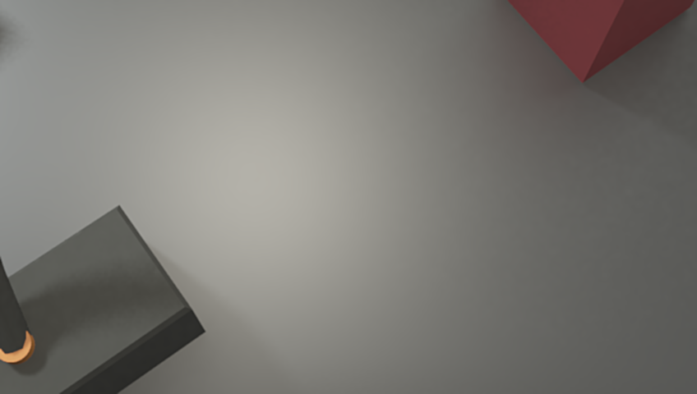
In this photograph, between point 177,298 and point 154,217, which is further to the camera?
point 154,217

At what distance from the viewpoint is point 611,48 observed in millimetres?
465

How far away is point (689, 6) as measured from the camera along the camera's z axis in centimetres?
49.7

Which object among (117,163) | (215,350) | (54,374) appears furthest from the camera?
(117,163)

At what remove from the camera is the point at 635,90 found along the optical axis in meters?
0.485

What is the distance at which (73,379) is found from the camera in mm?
390

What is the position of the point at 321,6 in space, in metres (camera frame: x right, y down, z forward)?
(-0.013, -0.096, 0.501)

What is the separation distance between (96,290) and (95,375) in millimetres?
34

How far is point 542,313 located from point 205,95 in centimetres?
19.0

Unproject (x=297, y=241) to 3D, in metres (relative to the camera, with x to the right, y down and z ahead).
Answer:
(-0.024, 0.021, 0.458)

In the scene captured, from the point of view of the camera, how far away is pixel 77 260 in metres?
0.406

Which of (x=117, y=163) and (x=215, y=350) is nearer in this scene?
(x=215, y=350)

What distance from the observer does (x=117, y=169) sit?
0.470 metres

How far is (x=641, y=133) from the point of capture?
47.8cm

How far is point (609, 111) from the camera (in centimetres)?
48.2

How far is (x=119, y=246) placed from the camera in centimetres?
40.9

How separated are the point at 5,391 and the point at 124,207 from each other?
10.8cm

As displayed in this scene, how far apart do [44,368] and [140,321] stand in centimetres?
4.1

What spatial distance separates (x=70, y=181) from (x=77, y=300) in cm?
8.6

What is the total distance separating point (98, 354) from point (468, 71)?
0.222m

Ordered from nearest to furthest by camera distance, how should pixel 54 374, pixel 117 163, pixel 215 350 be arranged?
pixel 54 374 < pixel 215 350 < pixel 117 163

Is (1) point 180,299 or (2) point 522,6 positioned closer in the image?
(1) point 180,299

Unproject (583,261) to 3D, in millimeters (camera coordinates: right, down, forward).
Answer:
(108, 29, 456)
